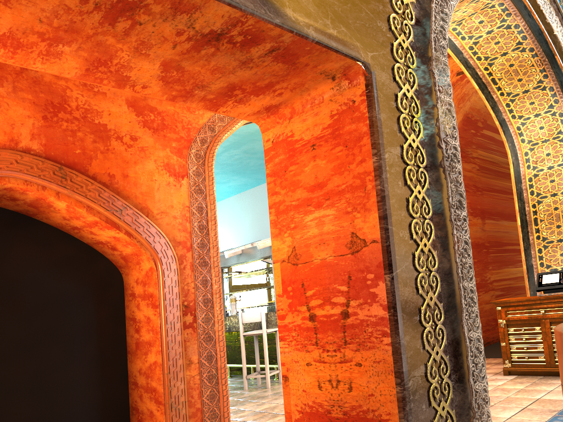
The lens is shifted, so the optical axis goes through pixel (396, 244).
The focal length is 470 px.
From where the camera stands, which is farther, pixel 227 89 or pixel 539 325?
pixel 539 325

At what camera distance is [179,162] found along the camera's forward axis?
17.0 feet

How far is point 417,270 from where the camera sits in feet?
9.53

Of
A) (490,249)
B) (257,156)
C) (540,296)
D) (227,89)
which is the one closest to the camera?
(227,89)

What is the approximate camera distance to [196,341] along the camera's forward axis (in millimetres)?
5039

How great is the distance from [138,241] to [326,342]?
281 cm

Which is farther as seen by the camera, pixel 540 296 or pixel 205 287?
pixel 540 296

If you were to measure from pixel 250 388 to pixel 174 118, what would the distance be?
4731 mm

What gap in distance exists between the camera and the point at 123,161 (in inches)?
186

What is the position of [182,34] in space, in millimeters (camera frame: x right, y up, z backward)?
(-1061, 1032, -2303)

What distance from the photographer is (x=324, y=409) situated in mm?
3058

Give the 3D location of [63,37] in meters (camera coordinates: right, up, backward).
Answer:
(-1.58, 0.98, -2.21)

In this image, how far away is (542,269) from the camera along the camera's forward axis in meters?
6.62

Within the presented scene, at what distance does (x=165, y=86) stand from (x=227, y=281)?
32.8 ft

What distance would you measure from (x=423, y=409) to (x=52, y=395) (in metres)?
4.08

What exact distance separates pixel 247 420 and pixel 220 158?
5.72 meters

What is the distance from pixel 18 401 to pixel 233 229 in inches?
334

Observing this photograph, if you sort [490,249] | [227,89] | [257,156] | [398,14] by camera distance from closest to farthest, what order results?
[227,89], [398,14], [257,156], [490,249]

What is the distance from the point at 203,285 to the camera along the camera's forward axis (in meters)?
5.16

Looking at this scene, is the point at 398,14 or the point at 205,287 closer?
the point at 398,14

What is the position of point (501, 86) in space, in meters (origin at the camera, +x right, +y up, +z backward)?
(1.40, 2.13, -6.32)

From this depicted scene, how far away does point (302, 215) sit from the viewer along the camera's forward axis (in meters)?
3.22

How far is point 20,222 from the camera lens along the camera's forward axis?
15.3 feet
